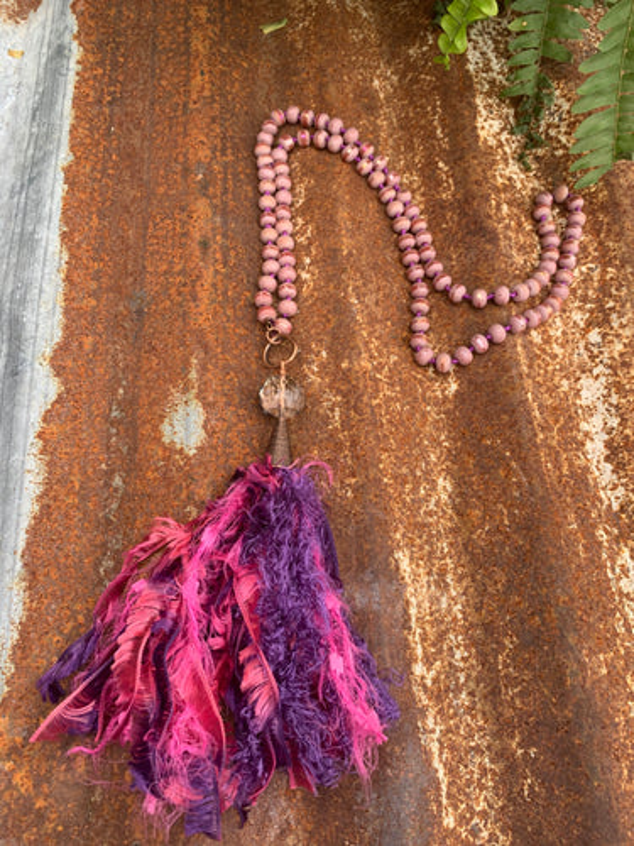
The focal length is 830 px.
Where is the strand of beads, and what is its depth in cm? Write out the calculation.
Pixel: (408, 242)
Endpoints: (259, 188), (563, 300)
Size in pixels = √((563 − 259)² + (300 − 188)²) = 324 px
Physical size ≈ 19.6 cm
Depth = focal length × physical size / size in pixels = 830 × 19.6 / 324 = 50.2 cm
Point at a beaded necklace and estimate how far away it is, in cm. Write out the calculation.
Pixel: (264, 559)
Endpoints: (158, 818), (411, 198)
Size in pixels = √((411 − 158)² + (818 − 198)²) = 670 px
Physical size ≈ 32.2 cm
Depth = focal length × physical size / size in pixels = 830 × 32.2 / 670 = 39.9 cm
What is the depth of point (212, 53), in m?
0.520
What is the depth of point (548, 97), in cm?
51.0
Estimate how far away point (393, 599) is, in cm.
44.6
